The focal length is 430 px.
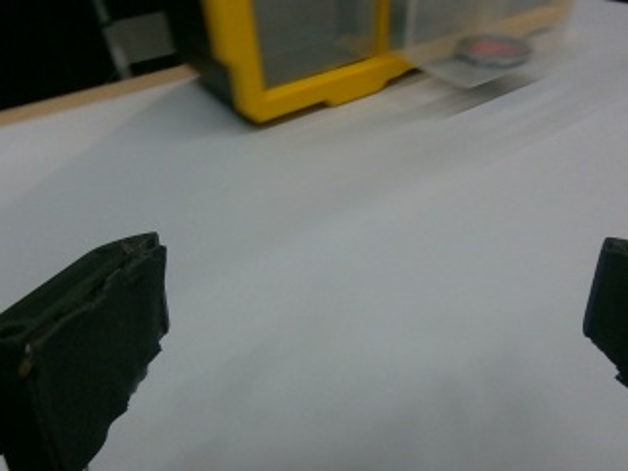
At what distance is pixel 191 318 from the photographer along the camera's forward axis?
0.199m

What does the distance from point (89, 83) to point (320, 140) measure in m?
1.411

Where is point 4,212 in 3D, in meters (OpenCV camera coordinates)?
(-0.192, -0.014, 0.273)

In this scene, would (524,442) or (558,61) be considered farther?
(558,61)

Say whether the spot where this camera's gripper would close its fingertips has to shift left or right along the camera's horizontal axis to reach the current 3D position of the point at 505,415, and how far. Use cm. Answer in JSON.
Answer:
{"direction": "right", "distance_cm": 5.5}

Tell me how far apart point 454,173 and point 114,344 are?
0.239 m

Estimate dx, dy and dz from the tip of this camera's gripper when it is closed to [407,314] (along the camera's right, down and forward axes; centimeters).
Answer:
(2.7, 2.8, 7.8)

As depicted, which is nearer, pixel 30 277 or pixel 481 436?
pixel 481 436

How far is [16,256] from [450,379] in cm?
23.5

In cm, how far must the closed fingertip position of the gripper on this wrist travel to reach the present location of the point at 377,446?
7.7

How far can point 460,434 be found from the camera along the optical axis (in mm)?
149

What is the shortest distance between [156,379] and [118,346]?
0.375 feet

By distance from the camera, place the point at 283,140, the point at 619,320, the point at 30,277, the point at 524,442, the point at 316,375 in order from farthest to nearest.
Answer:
the point at 283,140
the point at 30,277
the point at 316,375
the point at 524,442
the point at 619,320

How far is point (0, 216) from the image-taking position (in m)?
0.270

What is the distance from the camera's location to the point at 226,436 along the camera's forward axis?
0.513 feet

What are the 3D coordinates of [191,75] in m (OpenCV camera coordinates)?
(-0.120, -0.158, 0.425)

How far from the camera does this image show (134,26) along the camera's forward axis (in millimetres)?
1467

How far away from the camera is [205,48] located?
12.69 inches

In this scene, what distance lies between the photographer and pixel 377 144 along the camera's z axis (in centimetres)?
30.4

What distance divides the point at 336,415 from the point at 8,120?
1.253 feet

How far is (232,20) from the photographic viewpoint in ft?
0.900

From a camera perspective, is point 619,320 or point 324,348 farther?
point 324,348

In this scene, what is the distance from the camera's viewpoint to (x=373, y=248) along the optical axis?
224 mm

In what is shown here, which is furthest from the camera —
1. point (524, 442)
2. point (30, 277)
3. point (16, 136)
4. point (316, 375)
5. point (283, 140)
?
point (16, 136)

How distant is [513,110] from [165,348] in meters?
0.301

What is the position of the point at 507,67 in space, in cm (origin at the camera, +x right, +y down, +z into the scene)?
(14.9, -12.9, 31.9)

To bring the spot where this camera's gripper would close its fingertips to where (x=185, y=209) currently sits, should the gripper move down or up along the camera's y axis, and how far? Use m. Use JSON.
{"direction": "up", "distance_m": 0.024}
